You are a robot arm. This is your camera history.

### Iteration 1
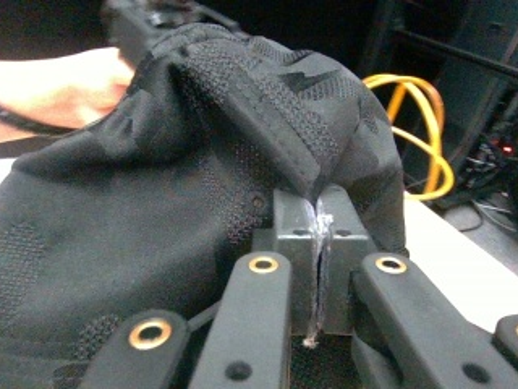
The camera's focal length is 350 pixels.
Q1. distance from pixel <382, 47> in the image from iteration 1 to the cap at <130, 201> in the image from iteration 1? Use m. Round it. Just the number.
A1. 1.65

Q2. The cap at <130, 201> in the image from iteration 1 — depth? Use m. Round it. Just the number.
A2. 0.12


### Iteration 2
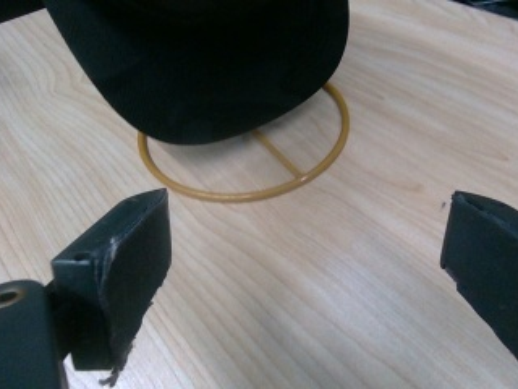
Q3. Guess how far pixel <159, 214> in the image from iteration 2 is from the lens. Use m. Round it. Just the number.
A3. 0.09

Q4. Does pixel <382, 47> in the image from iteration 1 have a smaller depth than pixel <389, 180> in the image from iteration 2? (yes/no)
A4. No

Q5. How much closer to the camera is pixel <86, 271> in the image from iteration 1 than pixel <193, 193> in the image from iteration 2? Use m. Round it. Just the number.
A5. 0.13

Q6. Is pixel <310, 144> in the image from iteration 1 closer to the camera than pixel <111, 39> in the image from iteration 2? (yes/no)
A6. Yes

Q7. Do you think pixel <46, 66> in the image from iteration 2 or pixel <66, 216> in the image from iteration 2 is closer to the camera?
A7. pixel <66, 216> in the image from iteration 2

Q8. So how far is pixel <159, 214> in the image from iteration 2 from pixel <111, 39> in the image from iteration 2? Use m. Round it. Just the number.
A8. 0.13

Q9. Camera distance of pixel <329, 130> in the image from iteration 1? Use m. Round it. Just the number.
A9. 0.11

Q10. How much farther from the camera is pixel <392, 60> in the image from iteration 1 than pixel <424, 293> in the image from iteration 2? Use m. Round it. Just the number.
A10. 1.42

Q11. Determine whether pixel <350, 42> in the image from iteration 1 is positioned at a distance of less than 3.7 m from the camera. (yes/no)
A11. Yes

